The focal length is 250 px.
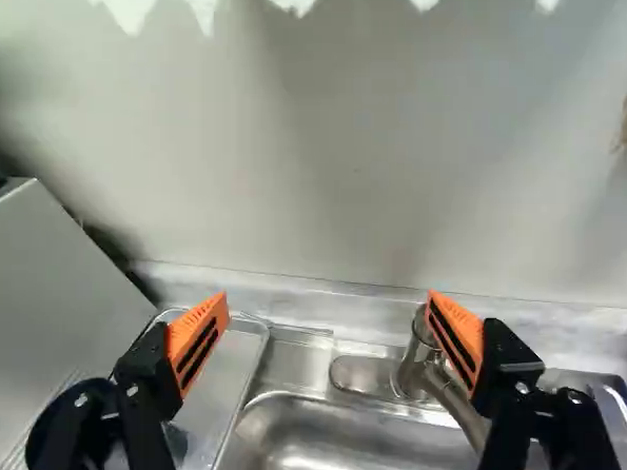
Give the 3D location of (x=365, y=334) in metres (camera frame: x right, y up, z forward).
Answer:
(0.094, -0.182, 0.451)

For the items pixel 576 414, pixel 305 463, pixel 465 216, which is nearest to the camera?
pixel 576 414

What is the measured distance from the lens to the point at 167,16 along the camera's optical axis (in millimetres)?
234

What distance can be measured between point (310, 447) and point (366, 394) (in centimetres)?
21.5

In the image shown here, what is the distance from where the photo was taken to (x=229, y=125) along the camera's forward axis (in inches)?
11.44

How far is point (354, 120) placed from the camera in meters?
0.256

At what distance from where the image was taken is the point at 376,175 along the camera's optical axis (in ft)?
0.948

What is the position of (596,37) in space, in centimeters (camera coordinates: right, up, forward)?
(21.2, 14.9, 17.2)

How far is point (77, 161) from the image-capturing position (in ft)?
1.253

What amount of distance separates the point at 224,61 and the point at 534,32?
0.855 feet

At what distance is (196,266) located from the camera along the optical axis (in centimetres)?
49.5

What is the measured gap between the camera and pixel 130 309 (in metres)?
0.450

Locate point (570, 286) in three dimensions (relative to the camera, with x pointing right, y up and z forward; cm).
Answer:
(35.8, -7.1, 32.9)

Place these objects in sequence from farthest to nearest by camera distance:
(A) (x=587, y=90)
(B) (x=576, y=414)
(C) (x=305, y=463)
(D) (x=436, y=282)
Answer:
(C) (x=305, y=463) → (D) (x=436, y=282) → (A) (x=587, y=90) → (B) (x=576, y=414)

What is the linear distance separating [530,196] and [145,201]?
1.698 feet

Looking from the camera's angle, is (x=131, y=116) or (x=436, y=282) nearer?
(x=131, y=116)

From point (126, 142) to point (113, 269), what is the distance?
0.207 m

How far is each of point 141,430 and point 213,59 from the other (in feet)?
0.948

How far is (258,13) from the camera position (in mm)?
217

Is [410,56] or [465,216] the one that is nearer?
[410,56]

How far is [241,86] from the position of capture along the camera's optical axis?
26.0 centimetres

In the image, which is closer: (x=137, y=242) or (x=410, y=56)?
(x=410, y=56)

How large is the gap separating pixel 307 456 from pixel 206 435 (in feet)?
0.748
